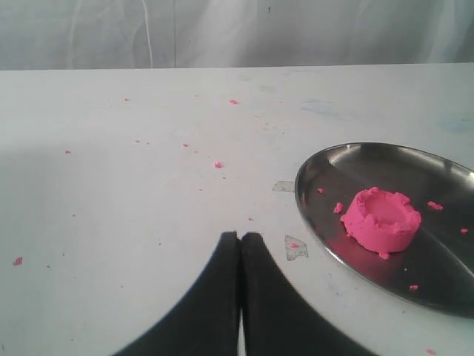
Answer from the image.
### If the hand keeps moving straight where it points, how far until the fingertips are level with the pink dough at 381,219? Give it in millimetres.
Counting only the direction the gripper points, the pink dough at 381,219 is ahead of the jaw tips by 206 mm.

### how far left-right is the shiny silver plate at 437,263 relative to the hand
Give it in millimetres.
The left/right gap between the gripper fingers and the shiny silver plate at 437,263 measures 186 mm right.

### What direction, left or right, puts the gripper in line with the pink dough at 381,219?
Relative to my fingers, the pink dough at 381,219 is on my right.

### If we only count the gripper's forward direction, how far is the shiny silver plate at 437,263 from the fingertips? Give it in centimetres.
Along the gripper's pointing direction, the shiny silver plate at 437,263 lies ahead of the fingertips by 19 cm.

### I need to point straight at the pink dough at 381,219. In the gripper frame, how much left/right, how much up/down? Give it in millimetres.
In the gripper frame, pointing the fingers straight at the pink dough at 381,219 calls for a shift of 135 mm right and 101 mm down.

